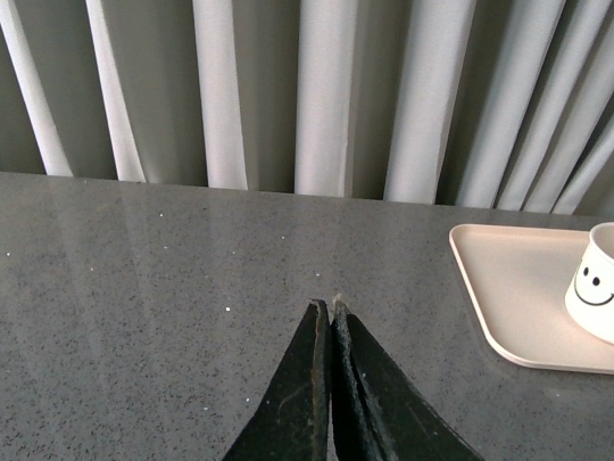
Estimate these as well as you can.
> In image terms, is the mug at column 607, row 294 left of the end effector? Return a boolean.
False
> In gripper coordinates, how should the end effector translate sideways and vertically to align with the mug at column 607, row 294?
280 mm to the right and 190 mm down
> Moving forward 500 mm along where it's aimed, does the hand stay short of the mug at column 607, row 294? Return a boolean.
False
